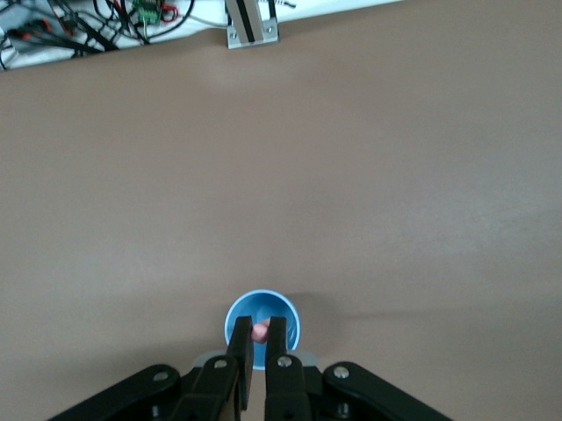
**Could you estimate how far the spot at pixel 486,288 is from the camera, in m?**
0.424m

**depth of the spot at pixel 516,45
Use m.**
0.483m

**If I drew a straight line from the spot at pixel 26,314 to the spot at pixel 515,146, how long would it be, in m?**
0.727m

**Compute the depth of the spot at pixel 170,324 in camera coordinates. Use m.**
0.461m

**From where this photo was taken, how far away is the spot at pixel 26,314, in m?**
0.489m

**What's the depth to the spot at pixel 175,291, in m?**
0.470m

